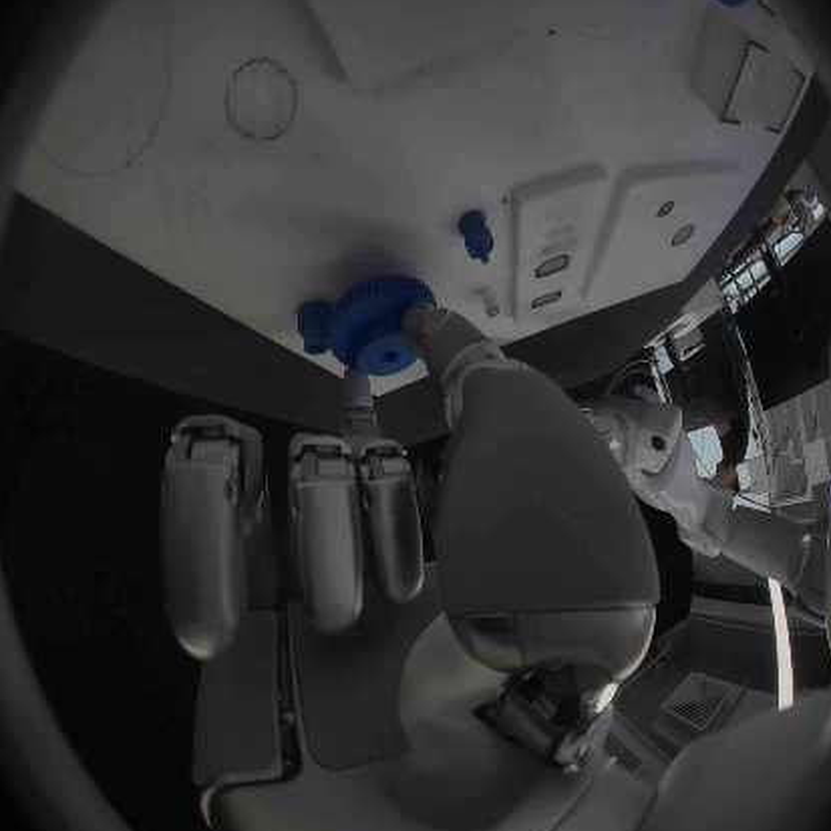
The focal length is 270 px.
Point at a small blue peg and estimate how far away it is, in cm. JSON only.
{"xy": [475, 234], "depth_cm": 11.9}
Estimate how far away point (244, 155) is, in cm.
6.5
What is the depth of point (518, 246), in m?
0.138
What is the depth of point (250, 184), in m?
0.075
